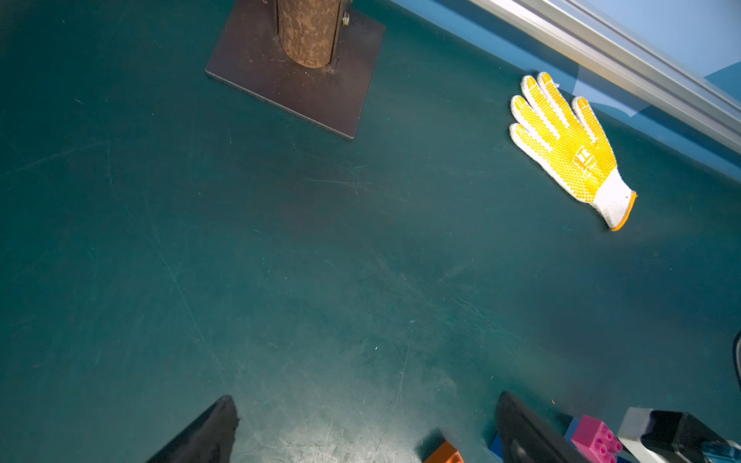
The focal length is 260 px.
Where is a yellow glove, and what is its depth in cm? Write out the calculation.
Location: (564, 143)
Edges: (524, 97), (634, 199)
Apparent size = sqrt((634 - 524)^2 + (199 - 97)^2) = 150 px
True size: about 20.4 cm
Depth = focal length * true size / apparent size = 260 * 20.4 / 150 = 35.4 cm
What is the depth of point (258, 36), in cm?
26.0
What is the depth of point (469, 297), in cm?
28.3
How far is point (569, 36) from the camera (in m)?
0.298
